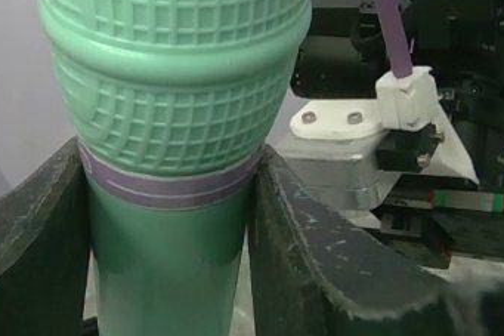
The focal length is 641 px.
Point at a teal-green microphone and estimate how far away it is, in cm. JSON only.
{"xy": [176, 18], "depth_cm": 8.9}
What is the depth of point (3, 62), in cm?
70.5
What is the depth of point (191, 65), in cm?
9.3
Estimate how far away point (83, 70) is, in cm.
9.9
